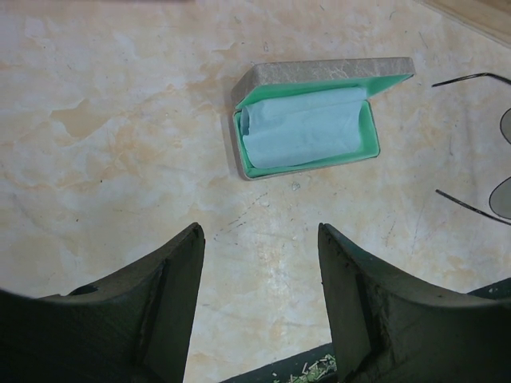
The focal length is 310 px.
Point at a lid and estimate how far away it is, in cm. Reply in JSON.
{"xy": [270, 80], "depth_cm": 22.4}
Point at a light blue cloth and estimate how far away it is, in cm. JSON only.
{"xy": [300, 129], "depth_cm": 31.8}
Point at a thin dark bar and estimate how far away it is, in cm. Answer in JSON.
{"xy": [444, 195], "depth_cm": 39.2}
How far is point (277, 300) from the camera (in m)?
0.302
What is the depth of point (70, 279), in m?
0.242
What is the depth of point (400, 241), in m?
0.361
